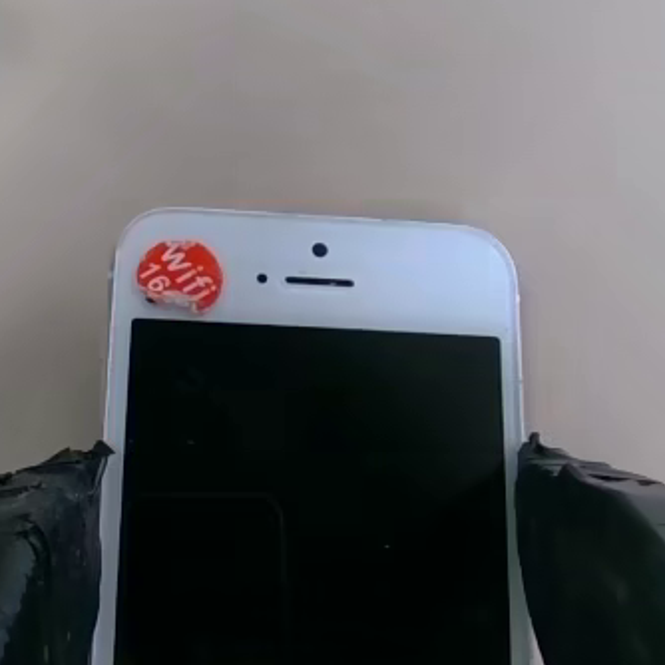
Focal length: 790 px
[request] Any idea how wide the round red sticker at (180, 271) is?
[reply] 0.012 metres
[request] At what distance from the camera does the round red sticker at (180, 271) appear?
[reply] Depth: 0.108 metres.
